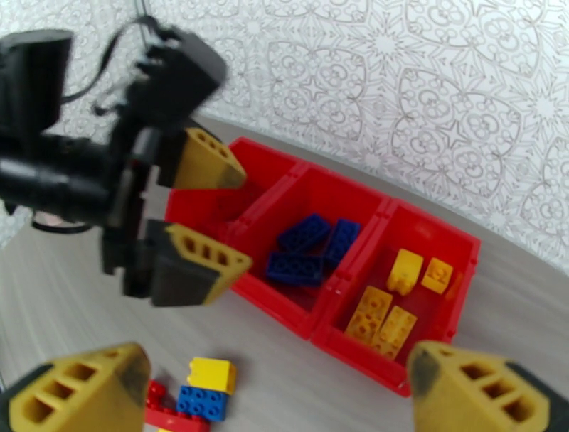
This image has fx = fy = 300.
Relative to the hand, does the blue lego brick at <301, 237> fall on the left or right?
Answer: Right
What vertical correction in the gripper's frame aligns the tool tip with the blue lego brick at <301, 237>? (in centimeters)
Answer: Down by 10.6 cm
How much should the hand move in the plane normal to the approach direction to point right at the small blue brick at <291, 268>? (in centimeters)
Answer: Right by 0.9 cm, down by 12.5 cm
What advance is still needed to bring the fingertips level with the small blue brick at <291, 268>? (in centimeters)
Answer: Approximately 22.0 cm
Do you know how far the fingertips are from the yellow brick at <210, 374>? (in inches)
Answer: Approximately 8.3 in
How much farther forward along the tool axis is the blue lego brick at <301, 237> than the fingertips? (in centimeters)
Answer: Approximately 26.0 cm
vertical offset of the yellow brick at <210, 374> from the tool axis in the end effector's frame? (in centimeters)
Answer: Down by 17.1 cm
